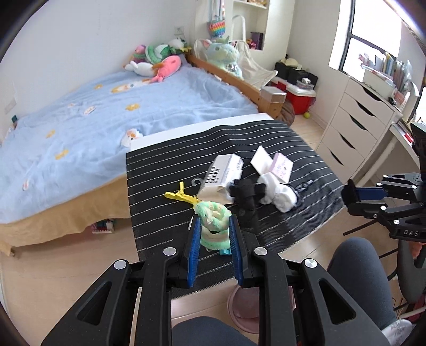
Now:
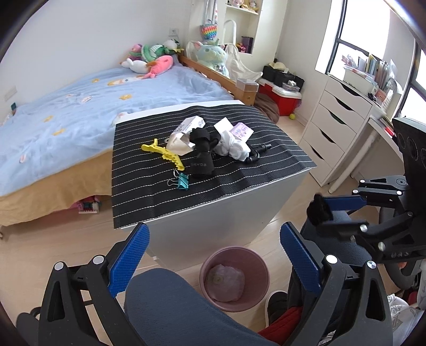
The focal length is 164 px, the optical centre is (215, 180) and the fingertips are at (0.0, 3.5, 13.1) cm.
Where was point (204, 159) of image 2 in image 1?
[252, 222]
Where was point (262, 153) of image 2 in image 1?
[304, 193]
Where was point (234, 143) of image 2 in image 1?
[280, 192]
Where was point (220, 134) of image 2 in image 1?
[264, 181]
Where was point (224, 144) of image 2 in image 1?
[268, 192]
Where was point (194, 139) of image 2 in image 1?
[238, 197]
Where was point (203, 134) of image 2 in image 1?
[248, 190]
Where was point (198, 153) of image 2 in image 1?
[241, 211]
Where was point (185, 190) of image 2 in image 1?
[228, 256]
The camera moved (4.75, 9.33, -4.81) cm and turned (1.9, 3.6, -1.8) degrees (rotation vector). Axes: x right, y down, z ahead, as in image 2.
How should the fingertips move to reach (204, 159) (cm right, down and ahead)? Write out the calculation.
Match in image 1: (252, 222)
Lens distortion: small
Corrected for the turn = (252, 222) rotated by (-1.9, -3.6, 1.8) degrees = (240, 228)
Disparity in y = 228 - 159 = 69 px
Pixels from centre = 228 - 180 = 48 px
Depth = (focal length × move down - pixels from centre × move ahead) / disparity = (164 × 9.33 - 48 × (-4.81)) / 69 = (1530.12 - (-230.88)) / 69 = 1761 / 69 = 25.5 cm
Right of the camera = (x - centre x) × depth / focal length = (204 - 215) × 25.5 / 164 = -1.7 cm
Down from the camera = (y - centre y) × depth / focal length = (159 - 180) × 25.5 / 164 = -3.3 cm
From the fingertips = (right, down, depth) - fingertips = (-1.7, -3.3, 25.5) - (0.0, 3.5, 13.1) = (-1.7, -6.8, 12.4) cm
Would the fingertips close on that exact spot? no
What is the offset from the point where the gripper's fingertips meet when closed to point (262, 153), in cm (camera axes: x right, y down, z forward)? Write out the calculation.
Match in image 1: (304, 193)
Lens distortion: significant, but it mostly cancels in the depth
Corrected for the turn = (304, 193) rotated by (-1.9, -3.6, 1.8) degrees = (291, 201)
Disparity in y = 201 - 153 = 48 px
Pixels from centre = 201 - 180 = 21 px
Depth = (focal length × move down - pixels from centre × move ahead) / disparity = (164 × 9.33 - 21 × (-4.81)) / 48 = (1530.12 - (-101.01)) / 48 = 1631.13 / 48 = 34.0 cm
Right of the camera ≈ 10.2 cm
Down from the camera ≈ -5.8 cm
From the fingertips = (right, down, depth) - fingertips = (10.2, -5.8, 34.0) - (0.0, 3.5, 13.1) = (10.2, -9.3, 20.9) cm
Would the fingertips close on that exact spot? no
